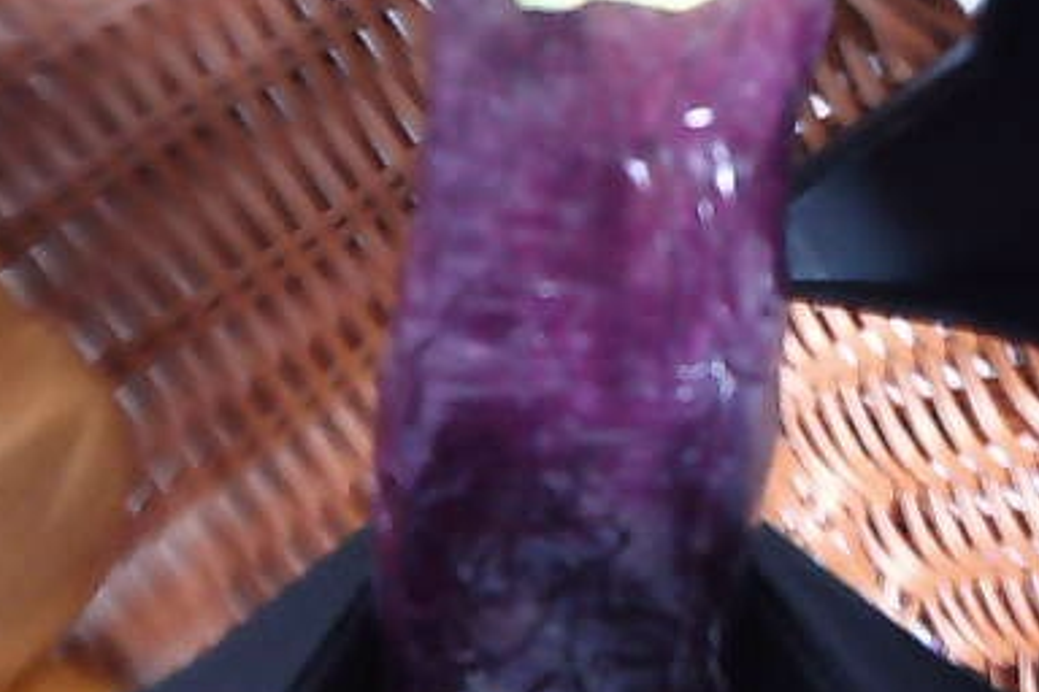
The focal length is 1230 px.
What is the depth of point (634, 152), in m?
0.09
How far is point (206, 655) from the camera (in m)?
0.10
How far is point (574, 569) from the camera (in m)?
0.09
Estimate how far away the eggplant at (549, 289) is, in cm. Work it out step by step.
Real span: about 2.9 cm
Opposite edges: (406, 276), (780, 312)
Apparent span = sqrt((780 - 406)^2 + (312 - 276)^2) = 376 px
Depth = focal length * real span / apparent span = 1230 * 2.9 / 376 = 9.5 cm
